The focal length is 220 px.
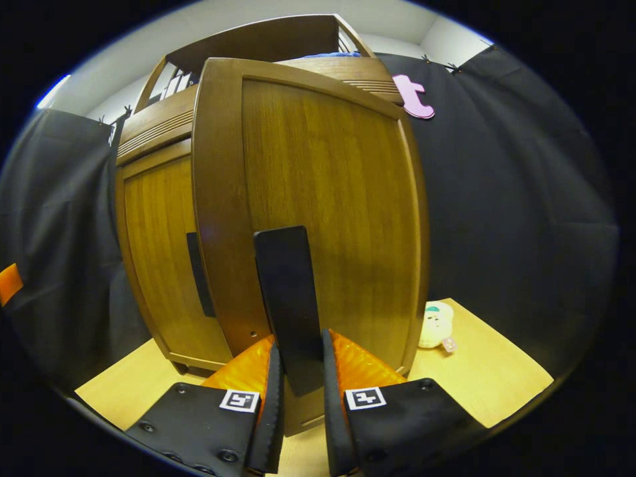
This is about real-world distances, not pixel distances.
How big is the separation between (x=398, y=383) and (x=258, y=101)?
20.0 cm

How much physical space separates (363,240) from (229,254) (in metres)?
0.11

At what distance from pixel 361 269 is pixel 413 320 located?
131 mm

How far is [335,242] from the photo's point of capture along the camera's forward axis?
0.16m

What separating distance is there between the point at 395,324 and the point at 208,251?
211 mm

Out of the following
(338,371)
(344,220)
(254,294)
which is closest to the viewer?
(338,371)

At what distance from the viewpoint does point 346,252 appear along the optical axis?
0.16m

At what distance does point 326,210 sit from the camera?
0.15 metres

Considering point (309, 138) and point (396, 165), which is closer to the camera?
point (309, 138)

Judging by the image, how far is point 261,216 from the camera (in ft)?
0.41

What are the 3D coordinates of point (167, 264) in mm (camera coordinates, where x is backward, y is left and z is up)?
(-233, 202, -39)

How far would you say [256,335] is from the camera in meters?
0.12

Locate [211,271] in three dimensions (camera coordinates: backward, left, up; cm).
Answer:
(-10.2, 5.7, -2.0)

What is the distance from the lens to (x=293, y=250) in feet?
0.35

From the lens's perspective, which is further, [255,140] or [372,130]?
[372,130]

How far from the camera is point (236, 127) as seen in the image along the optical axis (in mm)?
104

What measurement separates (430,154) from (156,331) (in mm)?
797

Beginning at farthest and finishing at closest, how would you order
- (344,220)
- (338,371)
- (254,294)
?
1. (344,220)
2. (254,294)
3. (338,371)

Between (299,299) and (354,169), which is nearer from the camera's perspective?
(299,299)

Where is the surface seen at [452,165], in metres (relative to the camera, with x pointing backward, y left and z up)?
(-0.517, -0.414, 0.249)

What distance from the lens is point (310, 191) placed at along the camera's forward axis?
0.469 feet

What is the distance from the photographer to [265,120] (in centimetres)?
11.9

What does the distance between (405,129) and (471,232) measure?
0.57 metres
